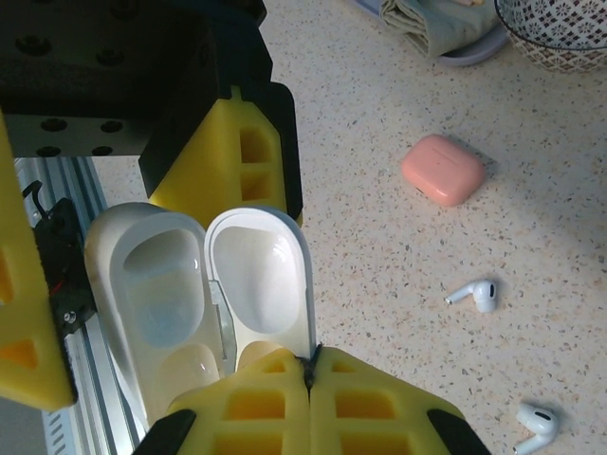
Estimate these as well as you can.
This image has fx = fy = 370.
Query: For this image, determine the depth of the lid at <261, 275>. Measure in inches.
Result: 3.4 inches
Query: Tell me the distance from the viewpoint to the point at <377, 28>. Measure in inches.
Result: 15.0 inches
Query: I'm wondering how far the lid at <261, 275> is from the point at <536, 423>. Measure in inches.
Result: 8.6 inches
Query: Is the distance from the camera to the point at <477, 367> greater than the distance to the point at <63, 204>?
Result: No
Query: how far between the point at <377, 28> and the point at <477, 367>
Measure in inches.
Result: 13.1 inches
